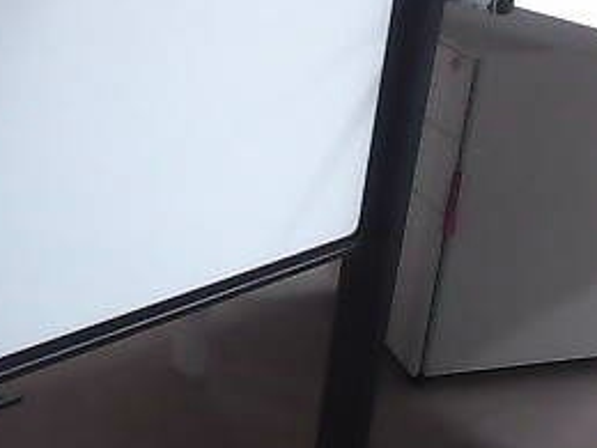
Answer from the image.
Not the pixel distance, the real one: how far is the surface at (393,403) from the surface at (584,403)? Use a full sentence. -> distance from the surface at (393,403) to the surface at (584,403) is roughly 0.37 meters
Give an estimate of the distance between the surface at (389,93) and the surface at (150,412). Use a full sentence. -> The 3D distance between the surface at (389,93) and the surface at (150,412) comes to 1.18 meters.
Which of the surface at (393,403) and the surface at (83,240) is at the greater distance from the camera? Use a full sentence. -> Checking the surface at (393,403) against the surface at (83,240), the farther from the camera turns out to be the surface at (393,403).
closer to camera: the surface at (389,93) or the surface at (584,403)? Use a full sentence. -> Looking at the surface at (389,93) and the surface at (584,403), what sits nearer the lens is the surface at (389,93).
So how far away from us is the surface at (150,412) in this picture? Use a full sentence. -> The estimated depth of the surface at (150,412) from the camera is 1.79 meters.
